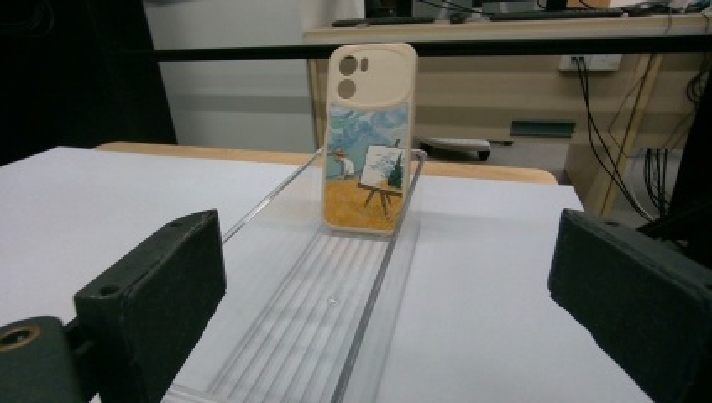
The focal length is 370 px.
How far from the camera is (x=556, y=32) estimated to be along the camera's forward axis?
1.20 metres

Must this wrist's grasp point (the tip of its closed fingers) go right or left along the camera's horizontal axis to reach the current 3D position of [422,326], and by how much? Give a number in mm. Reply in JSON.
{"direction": "right", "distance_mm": 35}

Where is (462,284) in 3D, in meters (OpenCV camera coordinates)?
(0.080, 0.063, 0.271)

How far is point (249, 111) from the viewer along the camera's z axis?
5.538 ft

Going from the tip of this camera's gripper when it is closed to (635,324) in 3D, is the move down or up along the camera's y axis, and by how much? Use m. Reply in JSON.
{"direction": "down", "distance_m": 0.018}

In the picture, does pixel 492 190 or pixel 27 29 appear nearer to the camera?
pixel 492 190

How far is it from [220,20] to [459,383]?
1674mm

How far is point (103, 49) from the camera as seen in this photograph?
1.38 m

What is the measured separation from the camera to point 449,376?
0.20 meters

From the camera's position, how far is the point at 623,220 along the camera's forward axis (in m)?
1.48

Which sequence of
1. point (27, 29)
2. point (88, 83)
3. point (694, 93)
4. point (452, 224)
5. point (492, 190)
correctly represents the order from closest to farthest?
point (452, 224) < point (492, 190) < point (694, 93) < point (27, 29) < point (88, 83)

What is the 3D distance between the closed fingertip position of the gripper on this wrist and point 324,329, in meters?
0.15

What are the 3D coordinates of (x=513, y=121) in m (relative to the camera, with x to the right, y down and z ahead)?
(0.600, -0.300, 1.382)

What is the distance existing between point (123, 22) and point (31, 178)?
1.18 metres

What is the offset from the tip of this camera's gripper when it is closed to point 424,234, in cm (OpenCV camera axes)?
(5.4, 2.4, 22.2)

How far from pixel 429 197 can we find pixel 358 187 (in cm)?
10.6

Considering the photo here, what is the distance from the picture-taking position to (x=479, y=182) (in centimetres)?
42.6

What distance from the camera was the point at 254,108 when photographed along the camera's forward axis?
65.77 inches

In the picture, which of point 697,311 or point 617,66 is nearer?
point 697,311

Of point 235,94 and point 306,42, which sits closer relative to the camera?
point 306,42

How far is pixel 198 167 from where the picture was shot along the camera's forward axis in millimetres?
521

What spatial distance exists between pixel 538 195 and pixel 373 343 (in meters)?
0.26

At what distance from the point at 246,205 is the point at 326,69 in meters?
1.24

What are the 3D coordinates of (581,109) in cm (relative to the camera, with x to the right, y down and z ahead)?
(80.7, -32.3, 129.0)

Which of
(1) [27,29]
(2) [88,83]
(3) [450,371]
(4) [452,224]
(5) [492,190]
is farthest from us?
(2) [88,83]

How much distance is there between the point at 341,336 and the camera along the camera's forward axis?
232 mm

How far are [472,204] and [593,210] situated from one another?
1.41 meters
